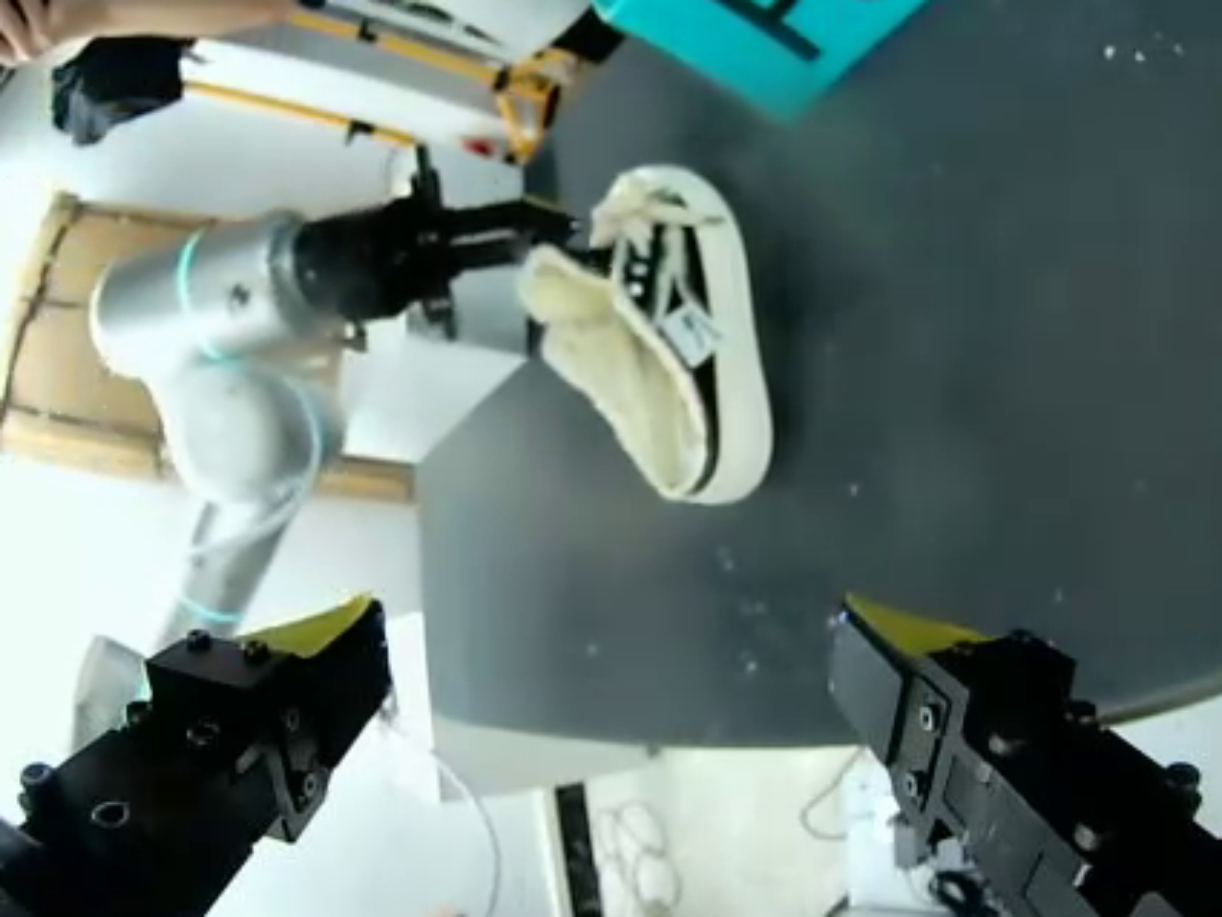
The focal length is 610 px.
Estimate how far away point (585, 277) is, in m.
0.364
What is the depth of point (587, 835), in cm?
157.4
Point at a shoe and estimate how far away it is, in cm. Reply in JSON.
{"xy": [648, 317], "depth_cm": 35.0}
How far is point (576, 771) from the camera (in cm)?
129.0
